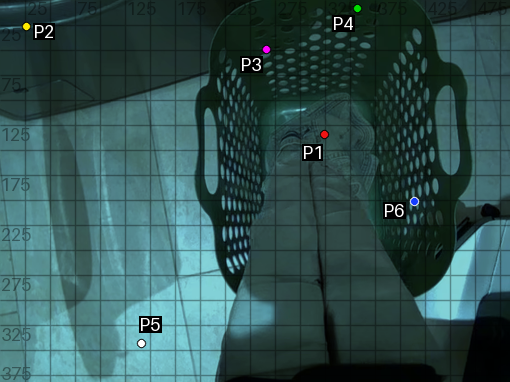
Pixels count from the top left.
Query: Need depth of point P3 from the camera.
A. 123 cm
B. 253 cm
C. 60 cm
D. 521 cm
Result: C. 60 cm
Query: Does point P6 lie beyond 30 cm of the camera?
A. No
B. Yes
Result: B. Yes
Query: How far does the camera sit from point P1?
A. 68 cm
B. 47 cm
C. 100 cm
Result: A. 68 cm
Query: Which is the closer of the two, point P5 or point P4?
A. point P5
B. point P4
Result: B. point P4
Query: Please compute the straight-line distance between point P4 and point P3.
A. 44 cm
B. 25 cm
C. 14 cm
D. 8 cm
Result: C. 14 cm
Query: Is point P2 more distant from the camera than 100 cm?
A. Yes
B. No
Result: B. No
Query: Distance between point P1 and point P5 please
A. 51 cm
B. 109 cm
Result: A. 51 cm
